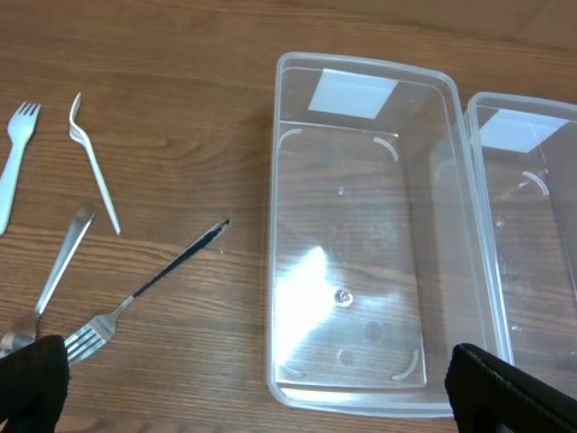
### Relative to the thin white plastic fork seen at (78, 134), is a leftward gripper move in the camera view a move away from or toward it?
Toward.

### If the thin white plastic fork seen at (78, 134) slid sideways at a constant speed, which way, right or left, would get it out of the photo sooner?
Left.

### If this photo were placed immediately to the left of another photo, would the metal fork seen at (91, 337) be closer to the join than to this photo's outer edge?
No.

